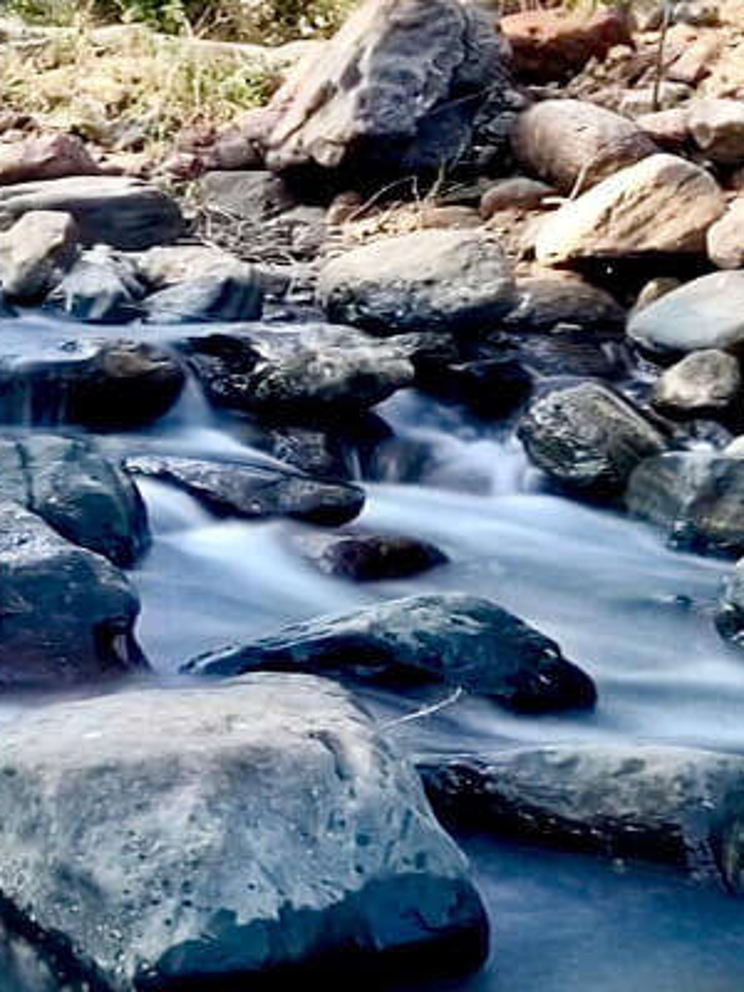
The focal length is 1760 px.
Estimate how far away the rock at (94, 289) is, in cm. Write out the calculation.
Opposite edges: (50, 292), (146, 292)
Actual span ≈ 35.9 cm
Span in pixels = 146 - 50 = 96 px
Distance = focal length · actual span / span in pixels = 1760 · 35.9 / 96 = 658.2 cm
